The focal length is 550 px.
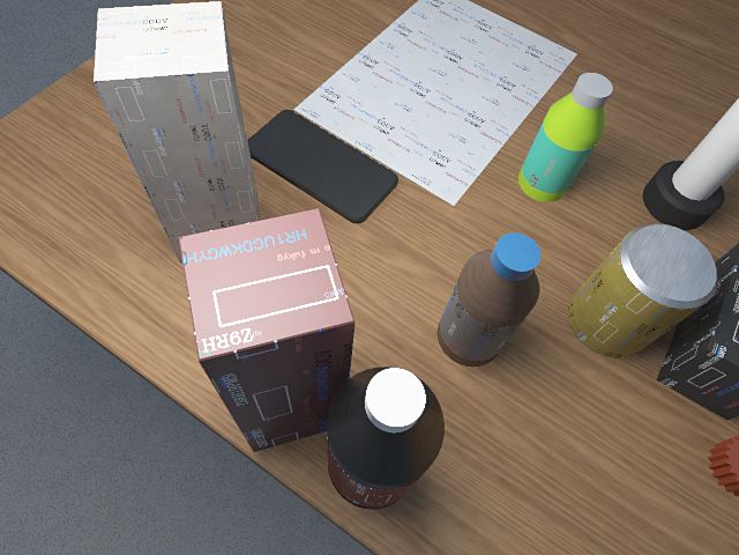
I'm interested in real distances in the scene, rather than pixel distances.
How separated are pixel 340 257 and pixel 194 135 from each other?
190 millimetres

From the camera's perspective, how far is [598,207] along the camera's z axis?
1.858 ft

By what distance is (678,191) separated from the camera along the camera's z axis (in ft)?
1.765

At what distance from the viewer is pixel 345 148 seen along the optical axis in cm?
57.2

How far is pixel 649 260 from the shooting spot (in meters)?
0.405

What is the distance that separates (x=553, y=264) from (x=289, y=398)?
1.026ft

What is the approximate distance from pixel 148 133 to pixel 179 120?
2.4 cm

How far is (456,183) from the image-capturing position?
0.569m

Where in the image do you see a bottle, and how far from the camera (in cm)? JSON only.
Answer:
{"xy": [566, 139], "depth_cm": 48.9}

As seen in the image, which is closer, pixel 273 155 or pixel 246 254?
pixel 246 254

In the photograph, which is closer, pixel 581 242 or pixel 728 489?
pixel 728 489

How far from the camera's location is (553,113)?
0.492 meters

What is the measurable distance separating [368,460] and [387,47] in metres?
0.527

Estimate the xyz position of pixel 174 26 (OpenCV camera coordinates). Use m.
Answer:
(-0.123, -0.158, 0.344)

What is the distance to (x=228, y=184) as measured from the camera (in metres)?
0.419

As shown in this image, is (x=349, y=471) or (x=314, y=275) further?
(x=349, y=471)

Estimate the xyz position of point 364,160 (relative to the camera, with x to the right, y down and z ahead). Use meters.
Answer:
(-0.005, -0.122, 0.566)

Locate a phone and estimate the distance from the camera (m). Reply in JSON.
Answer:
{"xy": [322, 165], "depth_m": 0.559}

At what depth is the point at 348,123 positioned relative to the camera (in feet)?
1.969
